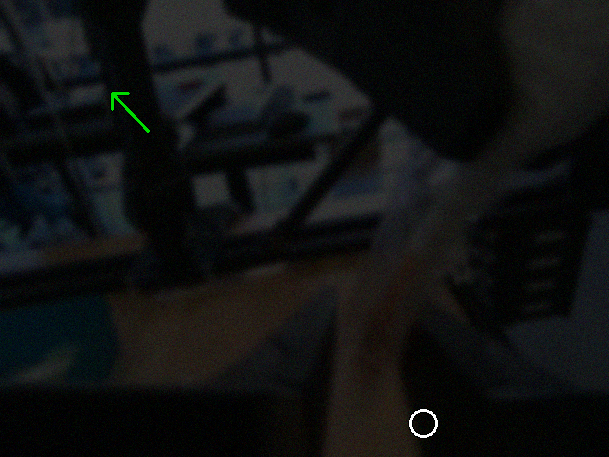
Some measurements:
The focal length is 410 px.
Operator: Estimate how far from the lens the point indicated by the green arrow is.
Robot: ~44.7 cm
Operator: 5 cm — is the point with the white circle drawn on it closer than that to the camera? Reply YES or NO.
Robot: NO
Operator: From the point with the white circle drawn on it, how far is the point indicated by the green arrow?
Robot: ~46.9 cm
